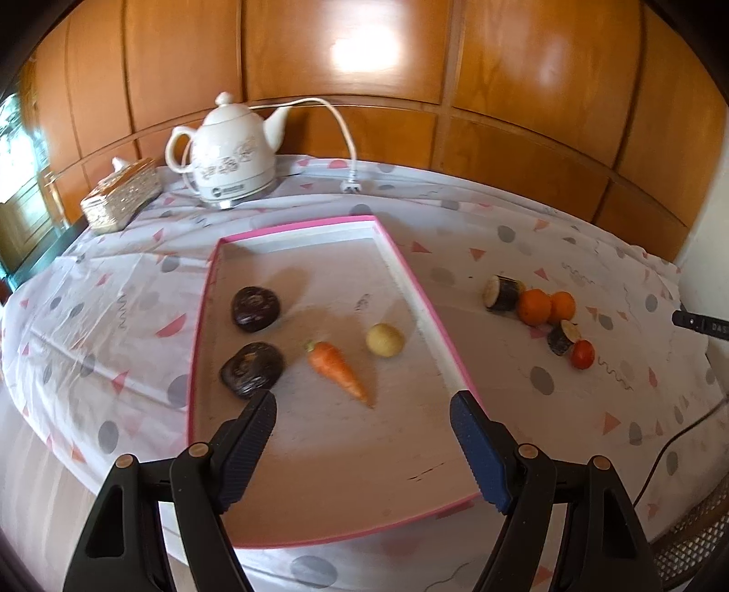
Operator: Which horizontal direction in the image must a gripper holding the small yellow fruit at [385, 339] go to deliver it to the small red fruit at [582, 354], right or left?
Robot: right
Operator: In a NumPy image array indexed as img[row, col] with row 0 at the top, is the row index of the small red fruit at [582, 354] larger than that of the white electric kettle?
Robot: yes
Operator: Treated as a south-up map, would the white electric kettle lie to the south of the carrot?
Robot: yes
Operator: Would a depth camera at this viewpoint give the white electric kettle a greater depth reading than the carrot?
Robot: yes
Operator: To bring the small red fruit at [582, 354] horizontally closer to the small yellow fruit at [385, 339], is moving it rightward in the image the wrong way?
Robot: yes
